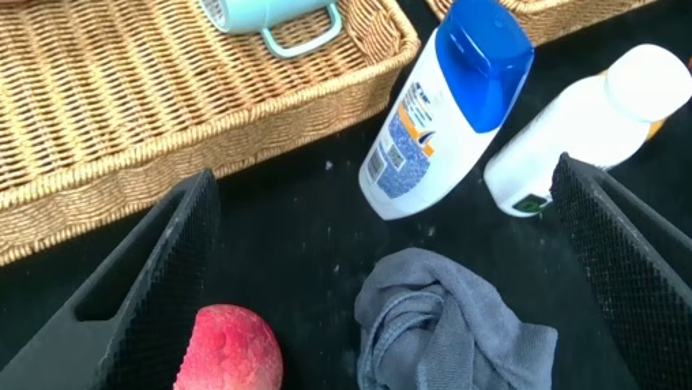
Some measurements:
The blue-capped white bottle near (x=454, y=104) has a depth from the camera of 20.7cm.
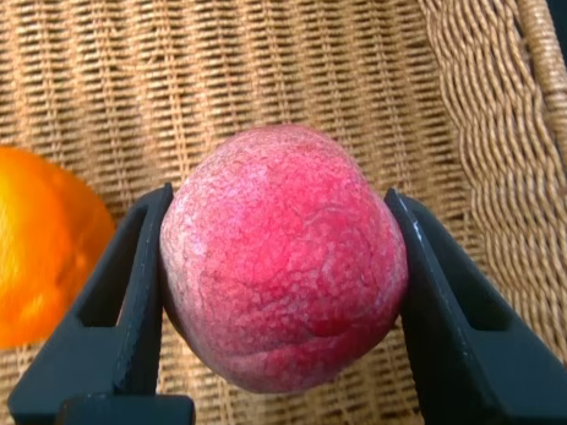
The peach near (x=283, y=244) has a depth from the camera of 8.6cm.
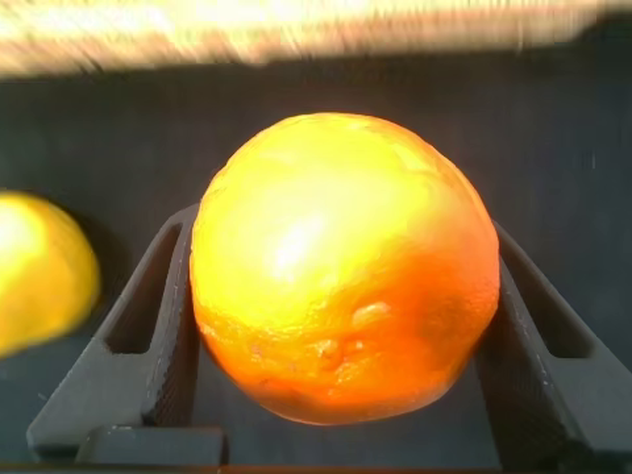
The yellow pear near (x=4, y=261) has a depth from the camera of 17.6cm.
